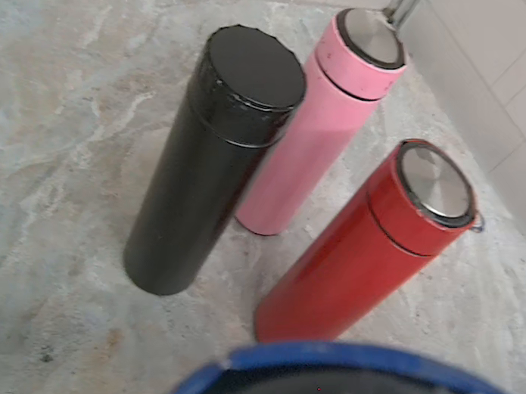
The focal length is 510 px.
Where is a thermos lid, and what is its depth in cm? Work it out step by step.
Location: (250, 85)
Opposite edges: (221, 137), (271, 36)
Size in the image = √((271 − 221)² + (137 − 36)²) = 113 px
Physical size ≈ 6.4 cm
Distance = focal length × physical size / size in the image = 510 × 6.4 / 113 = 28.9 cm
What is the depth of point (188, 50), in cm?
59.2
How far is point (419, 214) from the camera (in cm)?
28.6
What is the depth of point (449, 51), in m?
0.84
